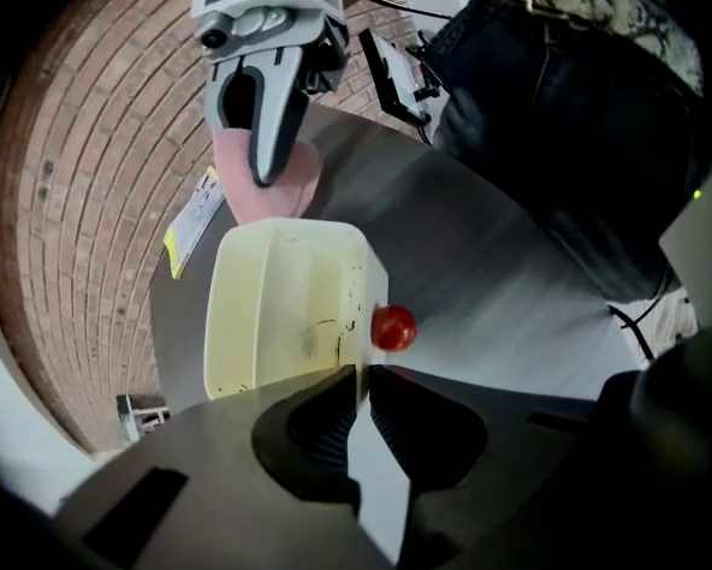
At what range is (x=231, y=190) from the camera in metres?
0.109

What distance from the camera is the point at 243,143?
9.7cm

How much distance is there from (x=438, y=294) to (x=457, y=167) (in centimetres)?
15.0

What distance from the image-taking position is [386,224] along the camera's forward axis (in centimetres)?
18.7

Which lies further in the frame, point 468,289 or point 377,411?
point 468,289

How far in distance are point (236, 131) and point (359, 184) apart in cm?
15.0

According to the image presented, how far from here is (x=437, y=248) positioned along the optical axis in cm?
16.5

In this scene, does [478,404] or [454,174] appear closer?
[478,404]

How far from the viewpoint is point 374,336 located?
0.401 ft

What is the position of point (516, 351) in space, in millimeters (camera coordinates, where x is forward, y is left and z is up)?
(125, -142, -61)

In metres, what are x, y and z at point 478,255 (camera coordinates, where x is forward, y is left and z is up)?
(0.150, -0.115, 0.027)

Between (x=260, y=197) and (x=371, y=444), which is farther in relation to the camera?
(x=371, y=444)

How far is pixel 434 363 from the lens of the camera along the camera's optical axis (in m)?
0.149

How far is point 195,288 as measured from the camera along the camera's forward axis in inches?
12.11

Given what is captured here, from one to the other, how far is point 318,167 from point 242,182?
100mm

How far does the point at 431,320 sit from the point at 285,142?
18.9 cm

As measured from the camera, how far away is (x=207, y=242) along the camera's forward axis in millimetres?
318

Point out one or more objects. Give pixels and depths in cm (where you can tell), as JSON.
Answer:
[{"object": "pale yellow open-topped plastic box", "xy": [278, 308]}, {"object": "small red ball", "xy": [391, 328], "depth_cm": 12.0}]
